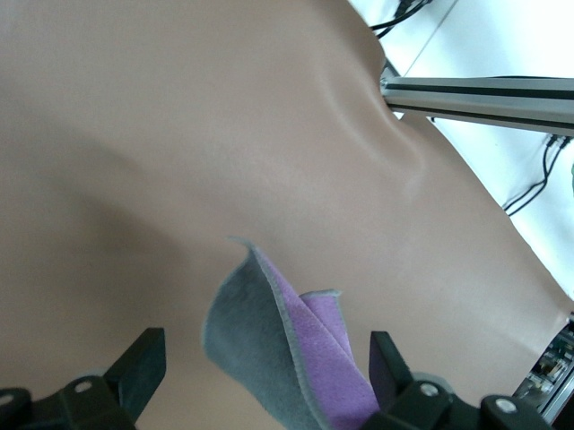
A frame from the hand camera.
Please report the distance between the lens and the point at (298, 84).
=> roughly 469 millimeters
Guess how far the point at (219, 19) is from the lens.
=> roughly 399 millimeters
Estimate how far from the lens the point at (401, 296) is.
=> roughly 739 millimeters
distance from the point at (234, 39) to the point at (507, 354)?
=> roughly 1208 millimeters
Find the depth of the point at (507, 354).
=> roughly 1097 millimeters
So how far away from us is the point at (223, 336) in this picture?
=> roughly 263 millimeters
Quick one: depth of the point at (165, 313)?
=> roughly 495 millimeters
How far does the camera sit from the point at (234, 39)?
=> roughly 414 millimeters
